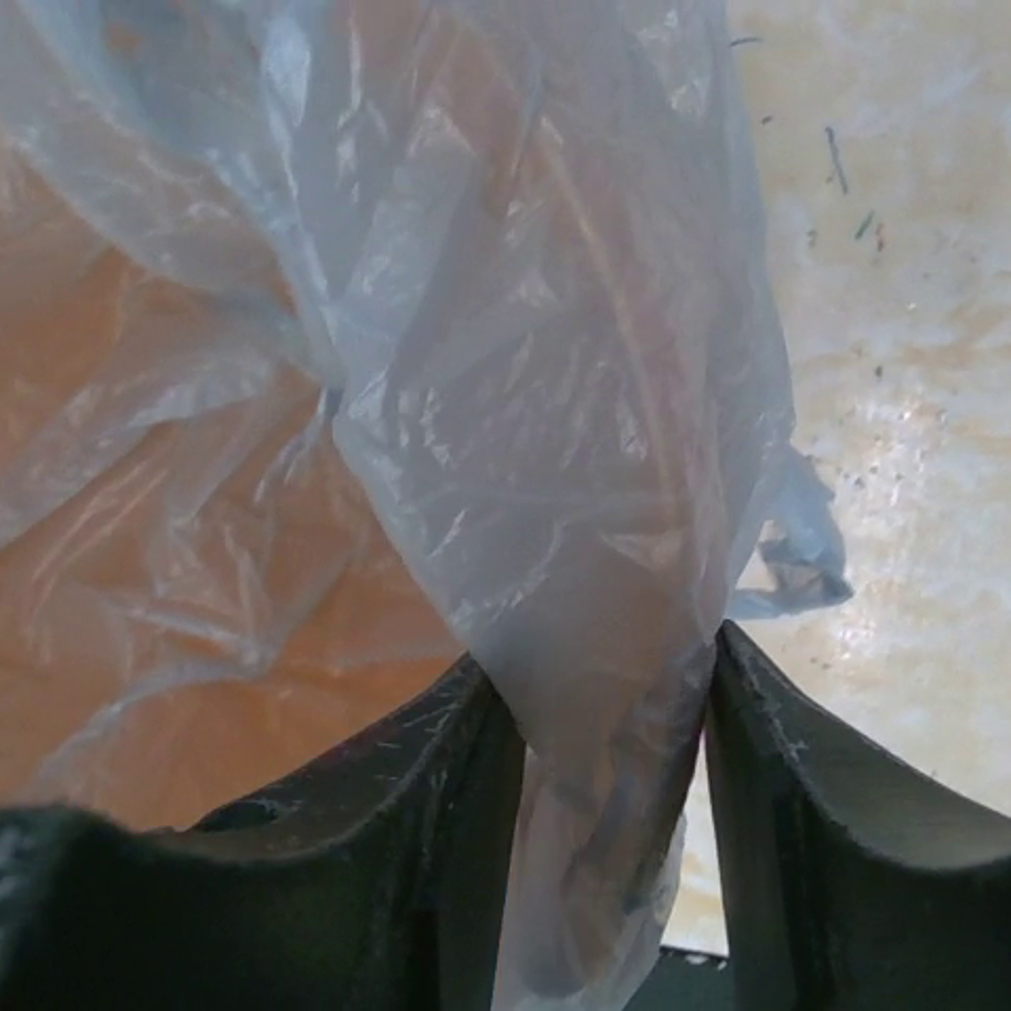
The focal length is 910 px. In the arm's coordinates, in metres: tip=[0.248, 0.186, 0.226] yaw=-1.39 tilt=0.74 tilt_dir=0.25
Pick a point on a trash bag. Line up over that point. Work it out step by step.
Trash bag: pixel (268, 357)
Where the gripper would land: (614, 636)
Offset right in the picture ≈ -0.108 m
Offset up in the picture ≈ 0.047 m
Picture right, in the arm's axes = (cos(yaw), sin(yaw)) = (cos(-1.39), sin(-1.39)) = (0.180, -0.984)
Picture up, in the arm's axes = (-sin(yaw), cos(yaw)) = (0.984, 0.180)
Move = offset right * picture right + offset up * picture up = -0.108 * (0.180, -0.984) + 0.047 * (0.984, 0.180) = (0.027, 0.115) m
Target = tip + move = (0.248, 0.186) + (0.027, 0.115) = (0.275, 0.301) m
Distance to move = sqrt(0.027^2 + 0.115^2) = 0.118 m
Lined up to begin with (within 0.02 m)? 0.118 >= 0.02, so no
